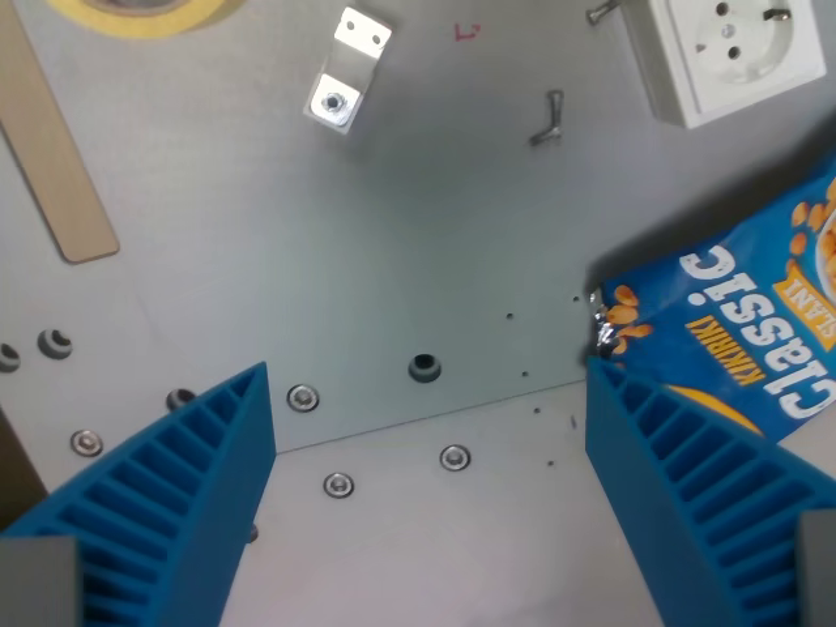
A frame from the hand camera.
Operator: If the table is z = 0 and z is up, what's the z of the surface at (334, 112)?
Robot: about 19 mm
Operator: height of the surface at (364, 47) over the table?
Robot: about 29 mm
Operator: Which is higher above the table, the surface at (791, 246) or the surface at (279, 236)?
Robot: the surface at (791, 246)
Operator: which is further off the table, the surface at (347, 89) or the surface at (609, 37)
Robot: the surface at (347, 89)
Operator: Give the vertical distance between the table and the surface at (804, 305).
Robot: about 39 mm
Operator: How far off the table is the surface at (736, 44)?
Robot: about 30 mm
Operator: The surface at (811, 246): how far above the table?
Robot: about 33 mm
